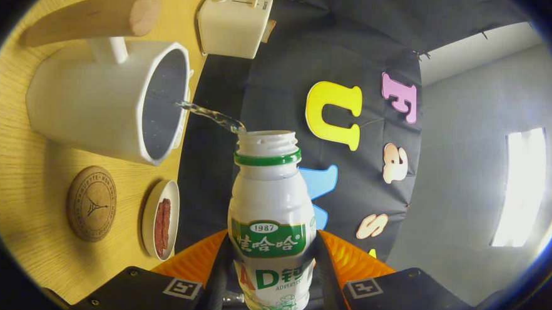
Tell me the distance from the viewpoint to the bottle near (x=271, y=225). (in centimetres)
10.2
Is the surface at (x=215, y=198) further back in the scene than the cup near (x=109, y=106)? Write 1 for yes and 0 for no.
1
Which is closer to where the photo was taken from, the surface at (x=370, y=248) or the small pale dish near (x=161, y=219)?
small pale dish near (x=161, y=219)
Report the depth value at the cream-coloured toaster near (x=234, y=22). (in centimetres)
36.9
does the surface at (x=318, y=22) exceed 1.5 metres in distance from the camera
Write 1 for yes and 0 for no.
0
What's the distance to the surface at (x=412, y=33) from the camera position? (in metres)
1.036
